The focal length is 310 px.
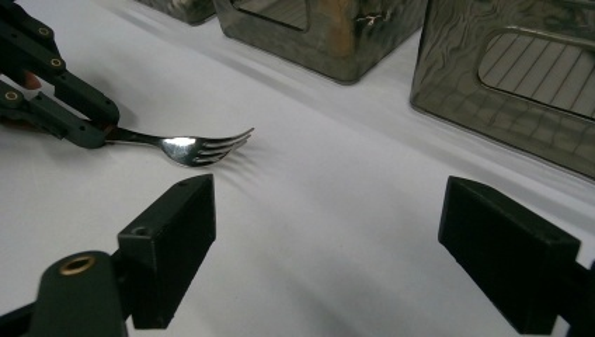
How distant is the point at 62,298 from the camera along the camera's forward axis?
0.048 metres

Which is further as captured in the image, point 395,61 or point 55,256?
point 395,61

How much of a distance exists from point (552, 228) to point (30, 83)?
0.313m

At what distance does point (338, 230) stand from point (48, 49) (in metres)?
0.217

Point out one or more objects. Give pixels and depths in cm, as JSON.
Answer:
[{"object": "fork", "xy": [199, 148], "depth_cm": 18.7}]

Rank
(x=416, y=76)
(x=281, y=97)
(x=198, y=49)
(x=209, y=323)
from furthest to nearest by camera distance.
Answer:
(x=198, y=49)
(x=281, y=97)
(x=416, y=76)
(x=209, y=323)

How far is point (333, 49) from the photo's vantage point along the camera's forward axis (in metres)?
0.203

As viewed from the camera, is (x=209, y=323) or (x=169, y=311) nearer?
(x=169, y=311)

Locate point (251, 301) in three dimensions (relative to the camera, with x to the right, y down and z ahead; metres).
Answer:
(-0.020, 0.057, 0.131)

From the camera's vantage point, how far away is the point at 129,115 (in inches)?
8.86

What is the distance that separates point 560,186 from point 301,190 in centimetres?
13.0

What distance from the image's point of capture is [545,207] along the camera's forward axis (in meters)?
0.145

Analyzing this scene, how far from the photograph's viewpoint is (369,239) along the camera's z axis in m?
0.143

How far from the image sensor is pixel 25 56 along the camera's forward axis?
0.188 meters

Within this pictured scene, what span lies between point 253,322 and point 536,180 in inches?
6.08

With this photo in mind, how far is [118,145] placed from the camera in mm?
206

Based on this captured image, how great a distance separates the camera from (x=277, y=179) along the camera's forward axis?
0.172 meters

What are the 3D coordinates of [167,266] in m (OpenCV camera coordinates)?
(-0.027, 0.020, 0.064)
